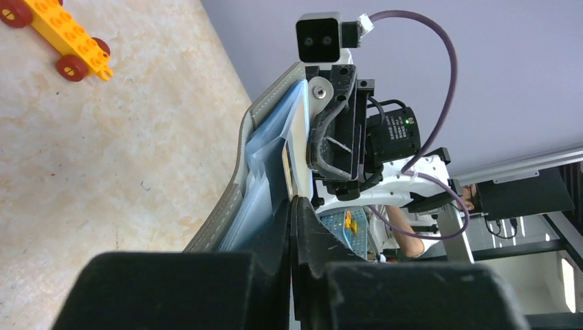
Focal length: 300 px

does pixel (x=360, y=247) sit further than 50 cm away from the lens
yes
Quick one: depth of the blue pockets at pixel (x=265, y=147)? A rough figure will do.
13 cm
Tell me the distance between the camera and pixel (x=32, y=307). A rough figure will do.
25 cm
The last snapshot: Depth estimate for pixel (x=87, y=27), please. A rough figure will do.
37 cm
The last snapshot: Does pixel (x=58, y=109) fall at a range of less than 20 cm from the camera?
no
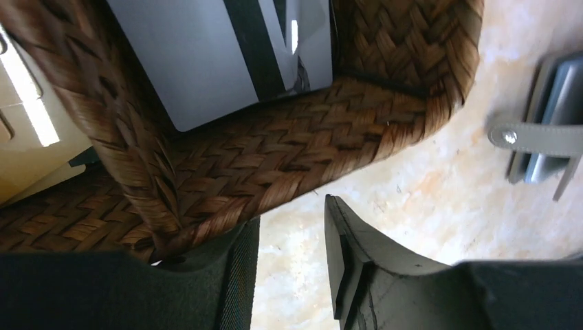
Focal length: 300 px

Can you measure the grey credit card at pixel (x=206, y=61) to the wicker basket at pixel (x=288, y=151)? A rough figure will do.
5 cm
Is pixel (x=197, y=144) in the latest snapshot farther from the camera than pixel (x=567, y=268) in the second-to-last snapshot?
no
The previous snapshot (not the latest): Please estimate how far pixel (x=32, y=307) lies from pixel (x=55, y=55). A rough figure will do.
26 cm
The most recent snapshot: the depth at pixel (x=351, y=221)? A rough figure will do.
11 cm
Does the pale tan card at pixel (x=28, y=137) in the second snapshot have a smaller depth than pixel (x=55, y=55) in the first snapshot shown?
yes
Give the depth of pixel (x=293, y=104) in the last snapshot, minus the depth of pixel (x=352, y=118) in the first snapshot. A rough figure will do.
-12 cm
